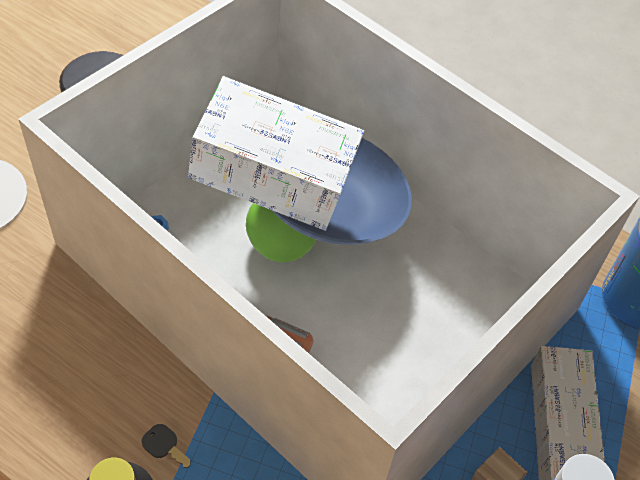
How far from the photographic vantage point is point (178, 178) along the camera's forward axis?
924 millimetres

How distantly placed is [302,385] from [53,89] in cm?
52.1

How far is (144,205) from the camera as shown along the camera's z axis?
90.1 cm

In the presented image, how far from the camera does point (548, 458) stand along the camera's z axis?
0.737 m

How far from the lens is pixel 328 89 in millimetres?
923

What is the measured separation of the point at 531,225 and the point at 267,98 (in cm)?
26.6

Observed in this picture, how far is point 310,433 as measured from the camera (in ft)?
2.235

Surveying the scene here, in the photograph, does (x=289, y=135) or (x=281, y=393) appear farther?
(x=289, y=135)

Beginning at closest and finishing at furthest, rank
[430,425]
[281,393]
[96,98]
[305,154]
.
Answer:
[430,425] → [281,393] → [305,154] → [96,98]

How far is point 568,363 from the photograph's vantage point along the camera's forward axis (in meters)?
0.785

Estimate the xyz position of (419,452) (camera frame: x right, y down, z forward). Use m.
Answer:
(0.072, 0.155, 0.666)

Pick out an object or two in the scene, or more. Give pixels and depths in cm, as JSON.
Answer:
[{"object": "key", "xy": [163, 444], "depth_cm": 75.6}]

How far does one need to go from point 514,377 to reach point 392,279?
14.5cm

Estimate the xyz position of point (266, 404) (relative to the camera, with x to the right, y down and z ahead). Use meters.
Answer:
(-0.042, 0.128, 0.713)

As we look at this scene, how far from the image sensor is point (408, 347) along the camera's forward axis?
825mm

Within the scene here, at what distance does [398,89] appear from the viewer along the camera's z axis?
84.4cm

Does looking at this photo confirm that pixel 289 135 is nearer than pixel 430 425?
No

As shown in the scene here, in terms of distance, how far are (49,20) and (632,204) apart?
2.256 feet
